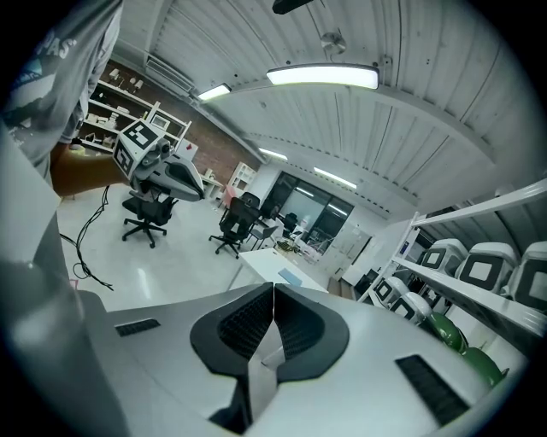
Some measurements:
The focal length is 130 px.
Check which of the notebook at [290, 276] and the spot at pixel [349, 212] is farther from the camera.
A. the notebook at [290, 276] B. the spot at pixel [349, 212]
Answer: B. the spot at pixel [349, 212]
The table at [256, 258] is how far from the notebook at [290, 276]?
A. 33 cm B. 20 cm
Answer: A. 33 cm
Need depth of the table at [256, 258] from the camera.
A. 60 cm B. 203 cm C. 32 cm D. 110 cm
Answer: D. 110 cm
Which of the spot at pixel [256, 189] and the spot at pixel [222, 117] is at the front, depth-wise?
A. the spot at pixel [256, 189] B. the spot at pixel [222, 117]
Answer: B. the spot at pixel [222, 117]
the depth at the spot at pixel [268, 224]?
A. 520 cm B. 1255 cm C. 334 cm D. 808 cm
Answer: A. 520 cm
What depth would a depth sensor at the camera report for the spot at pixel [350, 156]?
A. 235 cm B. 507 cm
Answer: A. 235 cm
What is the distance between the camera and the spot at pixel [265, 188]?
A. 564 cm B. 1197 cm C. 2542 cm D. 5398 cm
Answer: A. 564 cm
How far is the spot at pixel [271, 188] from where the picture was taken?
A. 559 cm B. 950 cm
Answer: A. 559 cm
